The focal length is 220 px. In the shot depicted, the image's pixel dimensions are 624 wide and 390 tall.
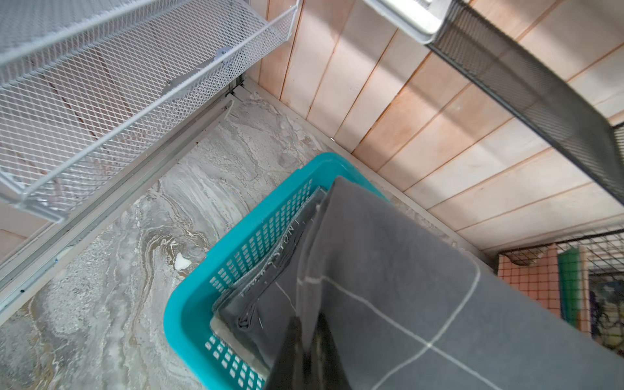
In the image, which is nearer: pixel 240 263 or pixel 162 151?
pixel 240 263

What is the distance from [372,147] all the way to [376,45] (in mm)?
168

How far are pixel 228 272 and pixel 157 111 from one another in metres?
0.16

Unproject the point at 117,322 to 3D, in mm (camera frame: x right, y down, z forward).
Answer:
(-219, 134, 252)

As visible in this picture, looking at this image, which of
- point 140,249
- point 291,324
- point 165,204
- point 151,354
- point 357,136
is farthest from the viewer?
point 357,136

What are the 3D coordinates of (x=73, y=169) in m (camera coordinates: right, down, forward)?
(-0.152, -0.018, 0.142)

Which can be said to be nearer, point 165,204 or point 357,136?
point 165,204

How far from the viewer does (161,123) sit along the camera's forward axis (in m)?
0.18

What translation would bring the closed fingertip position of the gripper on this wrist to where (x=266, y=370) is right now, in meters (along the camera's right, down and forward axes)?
(-0.042, 0.114, 0.128)

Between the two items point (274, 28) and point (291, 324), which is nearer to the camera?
point (291, 324)

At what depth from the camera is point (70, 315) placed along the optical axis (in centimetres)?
24.3

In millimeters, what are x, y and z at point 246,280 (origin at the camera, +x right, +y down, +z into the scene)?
(-69, 88, 248)

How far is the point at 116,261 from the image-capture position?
0.893ft

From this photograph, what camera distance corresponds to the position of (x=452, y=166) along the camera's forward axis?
379 millimetres

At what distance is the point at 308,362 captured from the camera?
0.07 m

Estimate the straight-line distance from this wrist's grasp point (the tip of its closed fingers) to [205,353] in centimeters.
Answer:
14.4

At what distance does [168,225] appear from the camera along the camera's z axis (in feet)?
0.99

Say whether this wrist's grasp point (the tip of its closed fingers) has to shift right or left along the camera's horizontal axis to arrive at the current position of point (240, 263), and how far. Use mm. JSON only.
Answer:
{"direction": "left", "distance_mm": 77}

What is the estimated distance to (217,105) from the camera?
396mm

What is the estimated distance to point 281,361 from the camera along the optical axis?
0.219ft

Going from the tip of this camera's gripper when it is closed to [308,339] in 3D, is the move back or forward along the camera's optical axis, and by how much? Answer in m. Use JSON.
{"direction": "back", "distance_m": 0.018}

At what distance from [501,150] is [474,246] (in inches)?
9.21

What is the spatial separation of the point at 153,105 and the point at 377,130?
0.34 meters

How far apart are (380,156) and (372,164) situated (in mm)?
26

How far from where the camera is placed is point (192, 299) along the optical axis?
20.0 cm

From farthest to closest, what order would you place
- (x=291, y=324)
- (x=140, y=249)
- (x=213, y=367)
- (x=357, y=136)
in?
(x=357, y=136) > (x=140, y=249) > (x=213, y=367) > (x=291, y=324)

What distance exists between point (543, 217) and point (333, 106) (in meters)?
0.40
